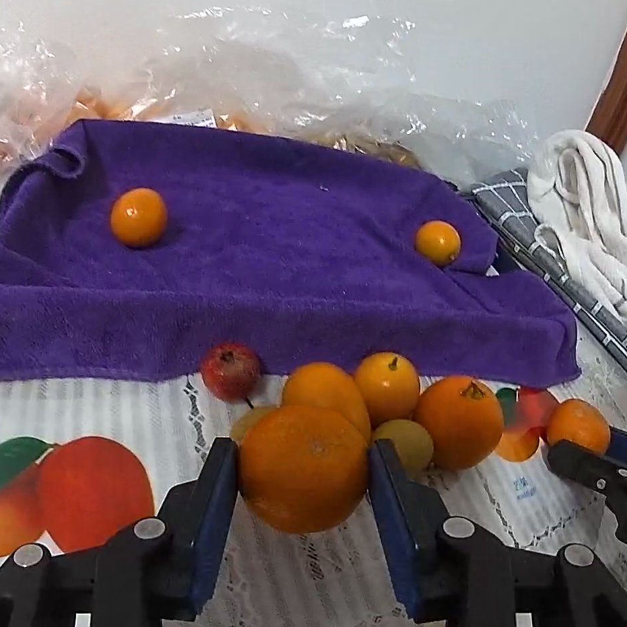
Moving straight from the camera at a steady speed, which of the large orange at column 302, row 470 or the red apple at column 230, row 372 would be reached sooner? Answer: the large orange
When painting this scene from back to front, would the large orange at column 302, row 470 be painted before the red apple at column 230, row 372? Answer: no
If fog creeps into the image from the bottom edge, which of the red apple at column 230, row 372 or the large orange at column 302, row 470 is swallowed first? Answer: the large orange
